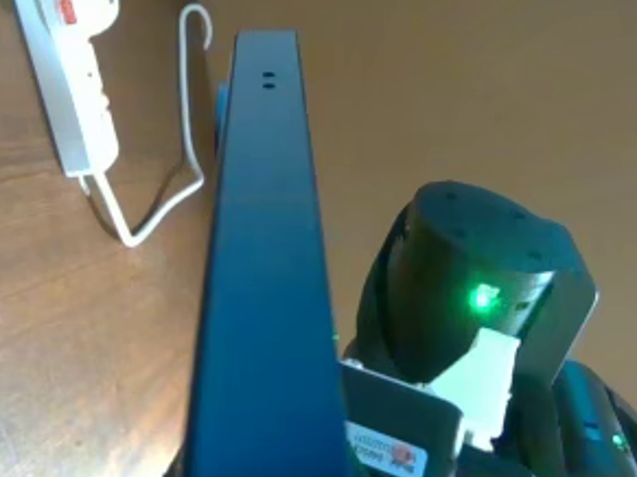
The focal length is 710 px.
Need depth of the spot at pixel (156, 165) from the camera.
roughly 27.8 in

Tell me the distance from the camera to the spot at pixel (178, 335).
roughly 28.0 in

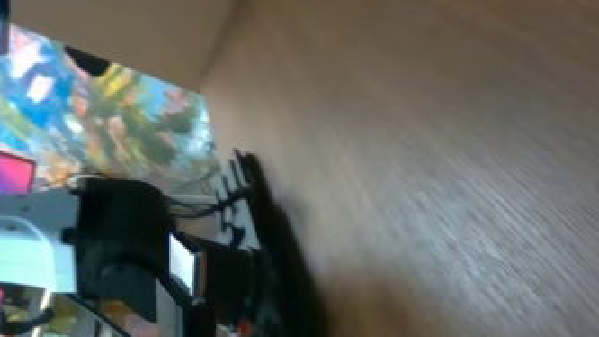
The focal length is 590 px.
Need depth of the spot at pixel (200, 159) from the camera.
roughly 102.9 in

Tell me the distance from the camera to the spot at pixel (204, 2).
roughly 34.5 in

